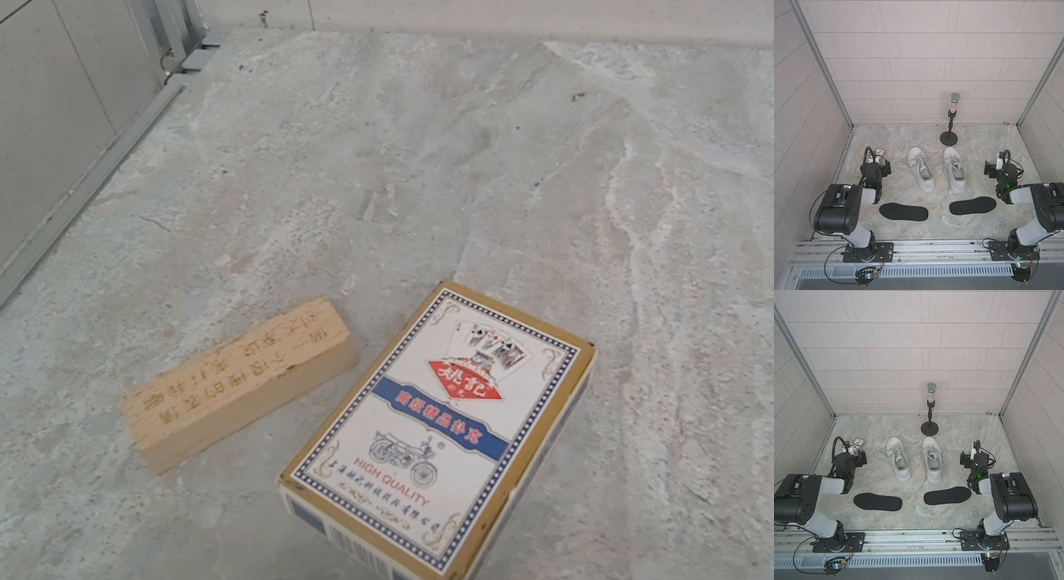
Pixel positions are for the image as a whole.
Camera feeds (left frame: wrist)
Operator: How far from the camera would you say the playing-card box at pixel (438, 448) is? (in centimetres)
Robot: ~19.0 centimetres
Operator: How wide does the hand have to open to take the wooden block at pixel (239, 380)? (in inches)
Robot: ~1.1 inches
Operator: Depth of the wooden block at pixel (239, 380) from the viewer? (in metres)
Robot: ~0.219 metres
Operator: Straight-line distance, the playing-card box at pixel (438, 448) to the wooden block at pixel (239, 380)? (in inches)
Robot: ~2.9 inches
